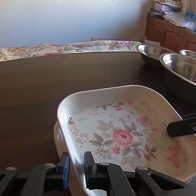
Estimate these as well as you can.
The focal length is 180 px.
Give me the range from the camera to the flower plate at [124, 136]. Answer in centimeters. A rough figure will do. ~19 centimeters
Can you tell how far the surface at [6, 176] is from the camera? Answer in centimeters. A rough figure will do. ~8 centimeters
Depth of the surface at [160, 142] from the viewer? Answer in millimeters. ~187 millimeters
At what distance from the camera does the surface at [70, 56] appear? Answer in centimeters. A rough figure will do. ~45 centimeters
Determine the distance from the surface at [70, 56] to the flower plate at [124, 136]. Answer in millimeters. ~316 millimeters
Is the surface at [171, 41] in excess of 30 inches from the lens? Yes
